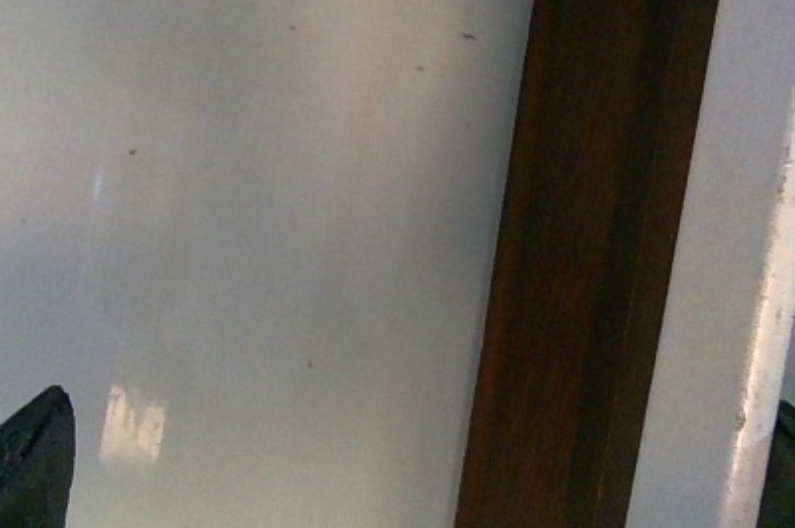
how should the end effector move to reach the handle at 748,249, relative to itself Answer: Right: 1.5 inches; up: 1.0 inches; back: 0.1 inches
